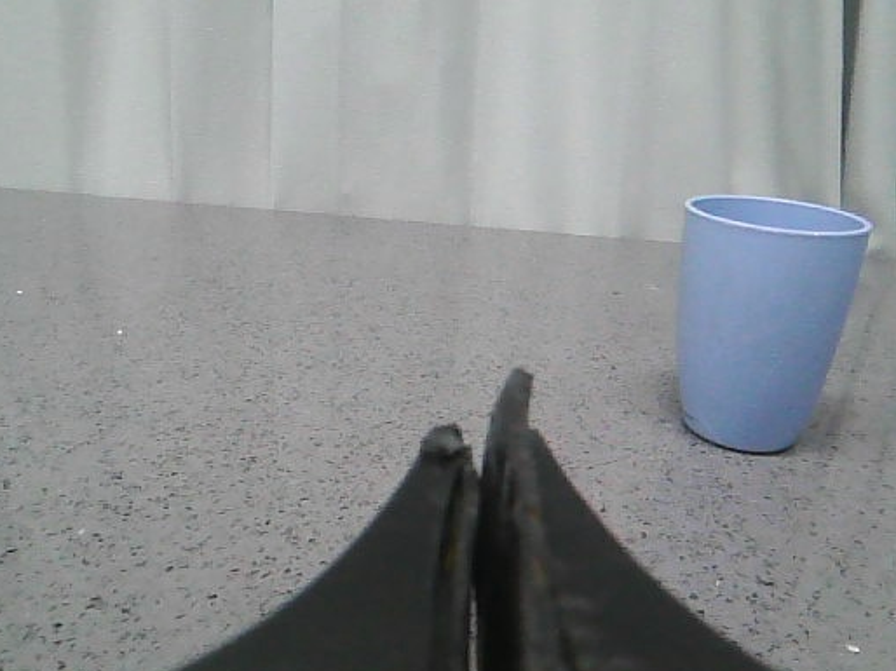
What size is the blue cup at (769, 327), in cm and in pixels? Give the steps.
Physical size ~ 12.0 cm
Opposite edges: (760, 452), (780, 200)
Size in the image = sqrt((780 - 760)**2 + (452 - 200)**2) = 253 px
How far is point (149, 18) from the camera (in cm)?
75.3
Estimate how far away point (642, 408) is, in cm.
42.8
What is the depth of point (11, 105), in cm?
78.2
